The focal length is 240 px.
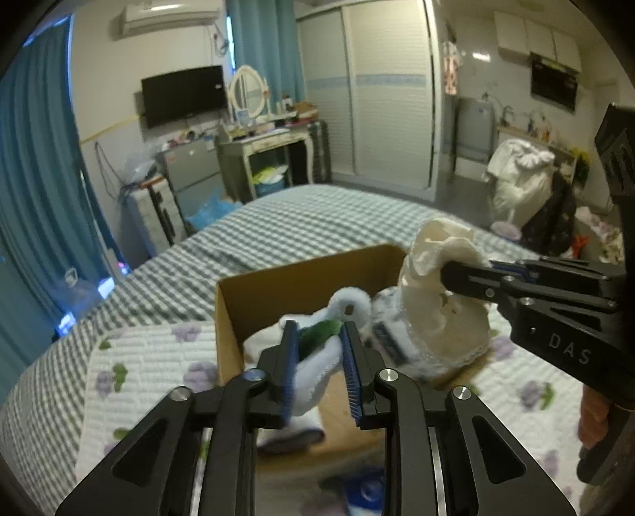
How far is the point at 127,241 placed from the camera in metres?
1.512

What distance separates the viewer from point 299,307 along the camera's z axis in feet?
0.933

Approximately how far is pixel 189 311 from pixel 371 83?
2357 millimetres

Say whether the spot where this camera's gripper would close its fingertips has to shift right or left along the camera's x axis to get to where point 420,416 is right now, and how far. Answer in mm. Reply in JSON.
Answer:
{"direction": "right", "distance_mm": 30}

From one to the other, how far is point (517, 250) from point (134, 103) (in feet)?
7.339

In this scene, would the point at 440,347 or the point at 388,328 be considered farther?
the point at 388,328

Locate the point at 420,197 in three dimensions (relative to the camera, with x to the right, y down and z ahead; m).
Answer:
(1.004, -0.653, 2.105)

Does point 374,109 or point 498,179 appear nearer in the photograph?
point 498,179

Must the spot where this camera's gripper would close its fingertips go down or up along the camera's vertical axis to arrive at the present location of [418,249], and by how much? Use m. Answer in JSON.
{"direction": "up", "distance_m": 0.046}

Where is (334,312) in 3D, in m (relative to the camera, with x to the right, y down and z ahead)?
(0.011, 0.025, 0.132)

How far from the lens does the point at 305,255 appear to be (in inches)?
16.90

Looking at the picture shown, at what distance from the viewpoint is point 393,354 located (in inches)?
8.39

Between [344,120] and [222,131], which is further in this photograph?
[344,120]

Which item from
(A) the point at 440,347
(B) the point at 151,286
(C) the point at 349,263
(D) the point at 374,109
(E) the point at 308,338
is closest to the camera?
(E) the point at 308,338

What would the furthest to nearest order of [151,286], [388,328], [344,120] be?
1. [344,120]
2. [151,286]
3. [388,328]

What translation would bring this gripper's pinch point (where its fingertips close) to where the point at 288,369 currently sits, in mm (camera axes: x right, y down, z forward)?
(-9, 3, -47)

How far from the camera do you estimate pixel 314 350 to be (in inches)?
4.39

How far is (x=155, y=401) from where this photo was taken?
8.47 inches

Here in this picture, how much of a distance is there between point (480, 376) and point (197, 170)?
1.816 metres

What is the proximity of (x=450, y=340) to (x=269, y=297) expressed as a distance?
7.43 inches

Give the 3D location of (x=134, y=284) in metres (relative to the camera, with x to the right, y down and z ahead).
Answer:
(-0.335, 0.033, 0.365)

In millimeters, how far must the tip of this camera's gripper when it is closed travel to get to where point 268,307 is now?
149

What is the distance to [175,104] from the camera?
134.6 cm

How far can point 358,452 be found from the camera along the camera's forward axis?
0.175 meters

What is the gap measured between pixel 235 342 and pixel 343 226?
318 mm

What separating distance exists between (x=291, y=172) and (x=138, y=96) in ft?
5.619

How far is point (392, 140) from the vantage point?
1.986 meters
